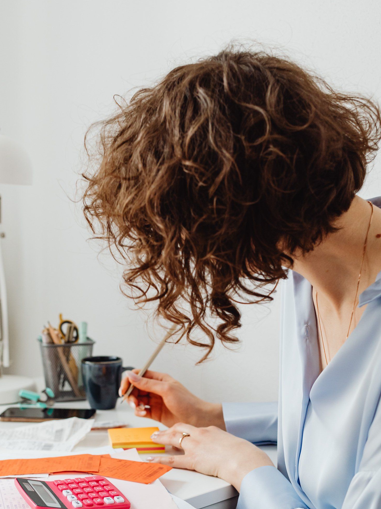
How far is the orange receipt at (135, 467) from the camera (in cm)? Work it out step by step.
Opposite edges: (100, 457), (171, 468)
Actual size ~ 10.8 cm
Size in the image = sqrt((171 - 100)**2 + (468 - 457)**2) = 72 px
Focal length ~ 550 px
Distance = focal length * actual size / size in the image = 550 * 10.8 / 72 = 82.5 cm
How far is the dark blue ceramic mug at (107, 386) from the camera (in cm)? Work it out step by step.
Opposite edges: (107, 355), (107, 409)
Actual size ~ 11.9 cm
Size in the image = 409 - 355 = 54 px
Distance = focal length * actual size / size in the image = 550 * 11.9 / 54 = 121.2 cm
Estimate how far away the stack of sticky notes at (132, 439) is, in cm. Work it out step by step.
Opposite edges: (111, 444), (164, 445)
Actual size ~ 9.1 cm
Size in the image = sqrt((164 - 111)**2 + (445 - 444)**2) = 53 px
Distance = focal length * actual size / size in the image = 550 * 9.1 / 53 = 94.4 cm
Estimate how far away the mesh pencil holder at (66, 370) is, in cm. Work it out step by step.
Opposite edges: (66, 343), (66, 401)
Actual size ~ 14.0 cm
Size in the image = 401 - 343 = 58 px
Distance = focal length * actual size / size in the image = 550 * 14.0 / 58 = 132.8 cm
